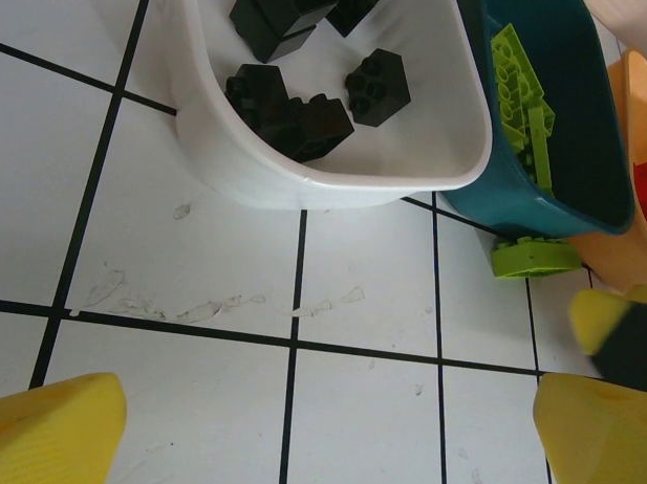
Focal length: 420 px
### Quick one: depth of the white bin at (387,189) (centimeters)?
16.9 centimeters.

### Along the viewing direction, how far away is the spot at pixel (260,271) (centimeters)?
20.0 centimeters.

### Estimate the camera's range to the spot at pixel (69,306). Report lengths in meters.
0.153 meters.

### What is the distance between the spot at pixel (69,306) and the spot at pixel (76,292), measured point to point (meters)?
0.005 meters.

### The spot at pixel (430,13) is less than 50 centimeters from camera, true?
Yes.

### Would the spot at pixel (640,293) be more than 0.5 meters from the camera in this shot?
No.

